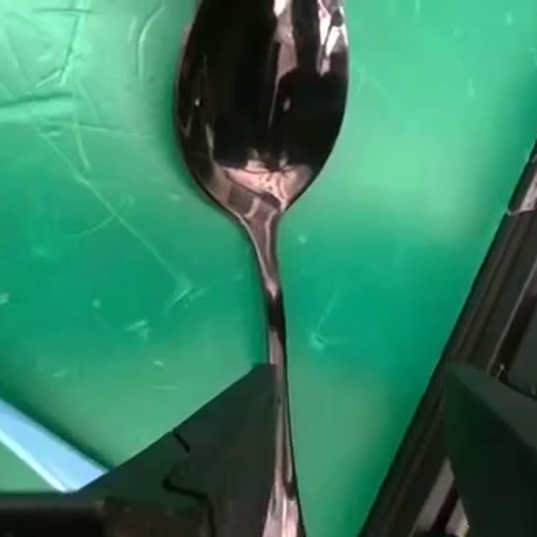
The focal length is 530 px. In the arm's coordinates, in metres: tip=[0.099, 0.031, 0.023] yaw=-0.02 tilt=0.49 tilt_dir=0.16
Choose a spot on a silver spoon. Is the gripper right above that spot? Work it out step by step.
Silver spoon: pixel (263, 73)
Going straight down, the gripper lands at: (281, 336)
Gap right in the picture ≈ -0.004 m
Gap up in the picture ≈ 0.063 m
Picture right, in the arm's axes = (cos(yaw), sin(yaw)) = (cos(-0.02), sin(-0.02)) = (1.000, -0.020)
Picture up, in the arm's axes = (-sin(yaw), cos(yaw)) = (0.020, 1.000)
Move = gap right × picture right + gap up × picture up = -0.004 × (1.000, -0.020) + 0.063 × (0.020, 1.000) = (-0.003, 0.063) m
New position = tip + move = (0.099, 0.031) + (-0.003, 0.063) = (0.096, 0.094) m
Length of the move = √((-0.003)² + 0.063²) = 0.063 m
Lined up (within 0.02 m)? 0.063 ≥ 0.02, so no
